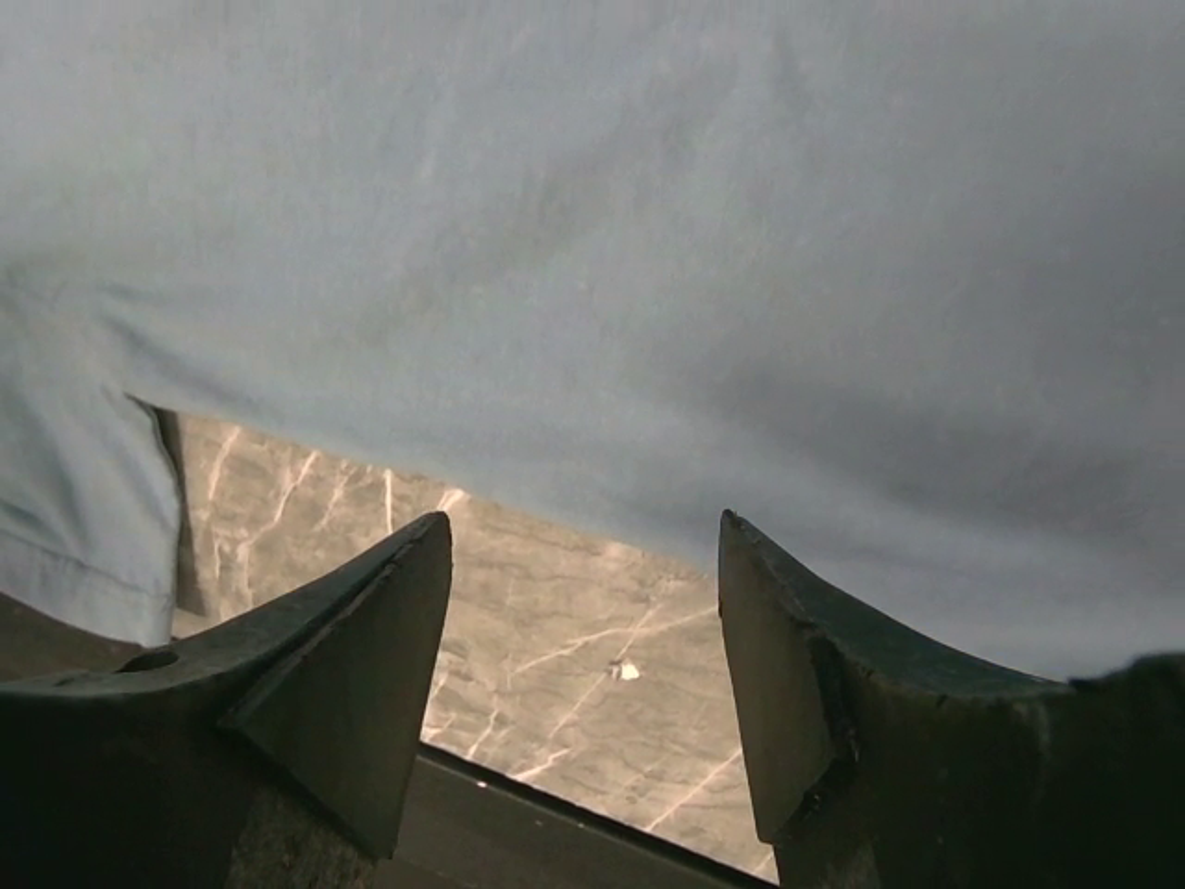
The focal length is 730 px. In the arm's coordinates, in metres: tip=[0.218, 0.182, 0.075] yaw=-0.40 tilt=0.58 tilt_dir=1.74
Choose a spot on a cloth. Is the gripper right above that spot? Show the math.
Cloth: pixel (824, 269)
Going straight down, the gripper lands at: (665, 423)
Error right in the picture ≈ 0.039 m
Error up in the picture ≈ 0.045 m
Picture right, in the arm's axes = (cos(yaw), sin(yaw)) = (cos(-0.40), sin(-0.40)) = (0.921, -0.389)
Picture up, in the arm's axes = (-sin(yaw), cos(yaw)) = (0.389, 0.921)
Move = error right × picture right + error up × picture up = 0.039 × (0.921, -0.389) + 0.045 × (0.389, 0.921) = (0.053, 0.026) m
Target = tip + move = (0.218, 0.182) + (0.053, 0.026) = (0.271, 0.208) m
Length of the move = √(0.053² + 0.026²) = 0.059 m
Lined up (within 0.02 m)? 0.059 ≥ 0.02, so no
